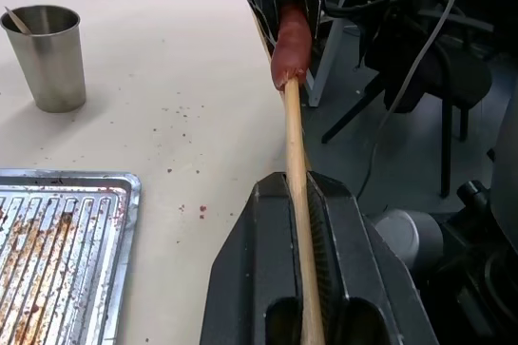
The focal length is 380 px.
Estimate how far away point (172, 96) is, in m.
0.41
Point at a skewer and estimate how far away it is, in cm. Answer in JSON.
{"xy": [299, 215], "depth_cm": 8.0}
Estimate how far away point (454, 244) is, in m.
0.45
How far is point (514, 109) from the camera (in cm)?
30.6
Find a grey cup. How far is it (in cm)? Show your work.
Position in the image: (47, 59)
Opposite edges: (22, 69), (80, 43)
Span in the image = √((80 - 22)² + (69 - 43)²) = 64 px
Real span ≈ 5.5 cm
Distance from the camera = focal length · real span / span in the image = 380 · 5.5 / 64 = 32.7 cm
